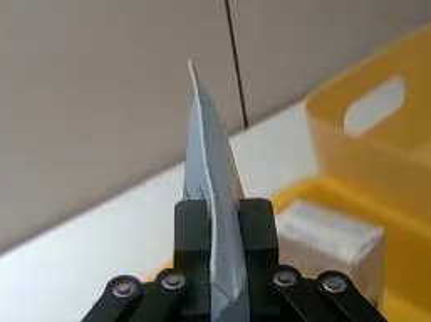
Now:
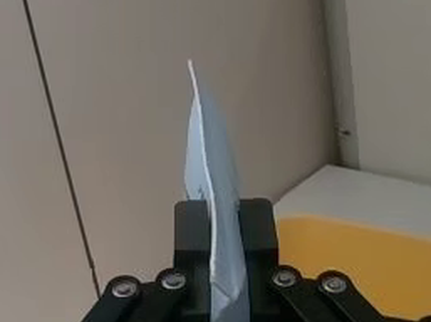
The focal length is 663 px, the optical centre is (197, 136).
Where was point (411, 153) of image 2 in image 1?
out of view
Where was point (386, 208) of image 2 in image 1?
out of view
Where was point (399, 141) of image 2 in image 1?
out of view
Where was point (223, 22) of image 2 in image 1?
out of view
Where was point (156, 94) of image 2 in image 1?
out of view
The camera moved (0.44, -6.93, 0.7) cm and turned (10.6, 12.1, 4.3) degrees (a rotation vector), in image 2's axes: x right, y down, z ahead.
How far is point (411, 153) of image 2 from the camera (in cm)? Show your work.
Match in image 1: out of view, so can't triangulate
Estimated depth ~ 85.9 cm
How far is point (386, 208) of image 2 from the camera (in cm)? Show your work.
Match in image 1: out of view, so can't triangulate
Estimated depth ~ 81.1 cm
